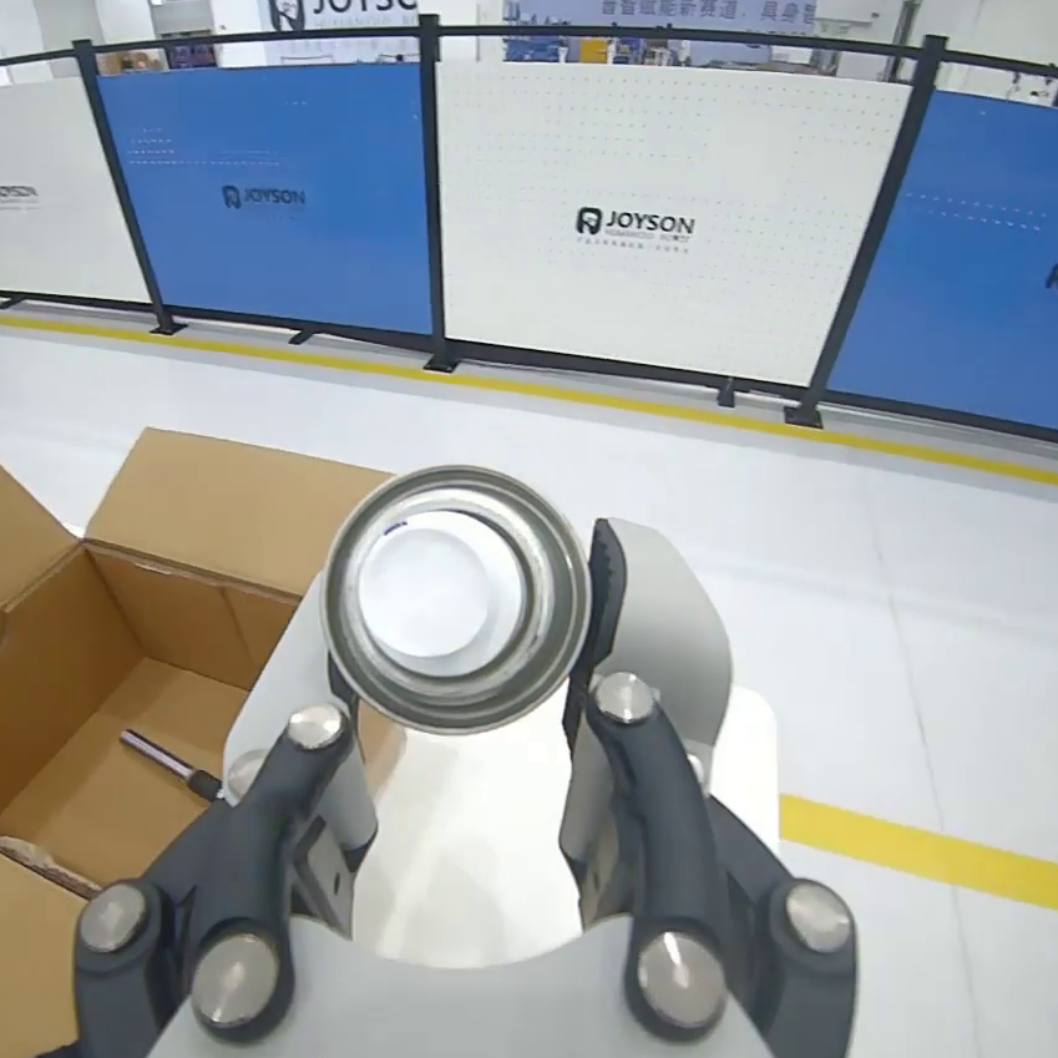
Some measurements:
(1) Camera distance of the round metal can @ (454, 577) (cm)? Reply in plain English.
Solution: Seen from the camera, the round metal can @ (454, 577) lies at a depth of 9 cm.
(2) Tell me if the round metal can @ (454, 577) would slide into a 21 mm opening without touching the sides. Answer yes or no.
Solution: No
